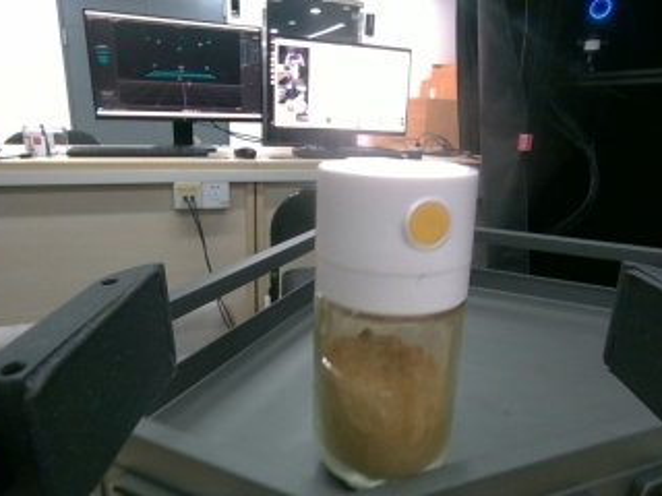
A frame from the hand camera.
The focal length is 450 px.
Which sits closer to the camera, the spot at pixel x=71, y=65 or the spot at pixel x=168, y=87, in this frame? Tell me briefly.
The spot at pixel x=168, y=87 sits closer.
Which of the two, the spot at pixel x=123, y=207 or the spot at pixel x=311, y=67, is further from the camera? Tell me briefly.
The spot at pixel x=311, y=67, I'd say.
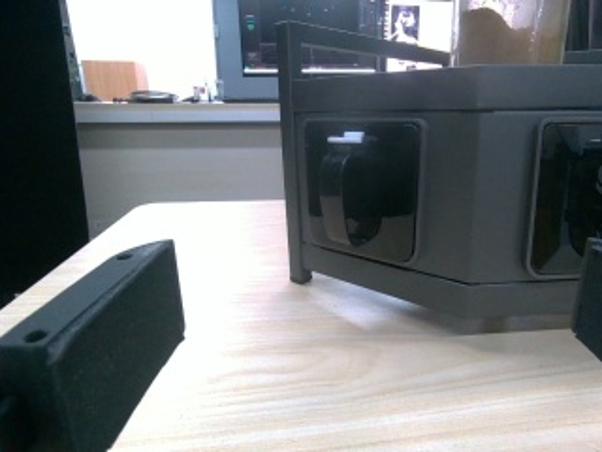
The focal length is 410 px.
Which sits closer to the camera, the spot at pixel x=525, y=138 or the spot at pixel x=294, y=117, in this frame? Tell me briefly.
The spot at pixel x=525, y=138 sits closer.
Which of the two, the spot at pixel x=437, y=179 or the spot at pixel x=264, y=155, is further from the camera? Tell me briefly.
The spot at pixel x=264, y=155, I'd say.
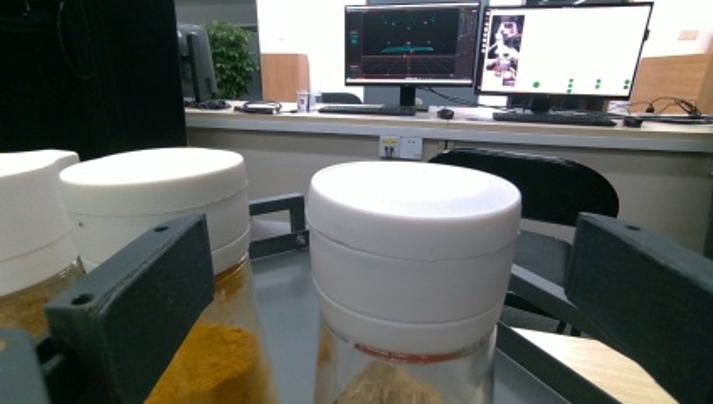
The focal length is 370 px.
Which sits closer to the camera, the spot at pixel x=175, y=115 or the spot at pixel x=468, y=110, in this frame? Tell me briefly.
The spot at pixel x=175, y=115 sits closer.
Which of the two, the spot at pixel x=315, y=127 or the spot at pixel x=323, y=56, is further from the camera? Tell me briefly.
The spot at pixel x=323, y=56, I'd say.
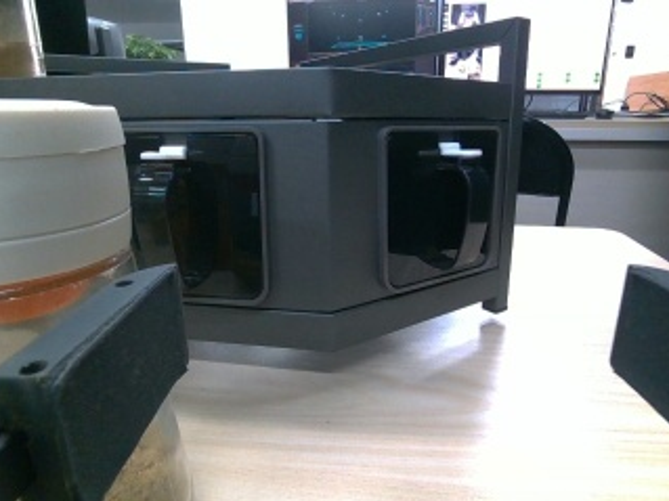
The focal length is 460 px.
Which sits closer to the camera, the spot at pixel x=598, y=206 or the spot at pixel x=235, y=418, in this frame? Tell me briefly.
The spot at pixel x=235, y=418 sits closer.
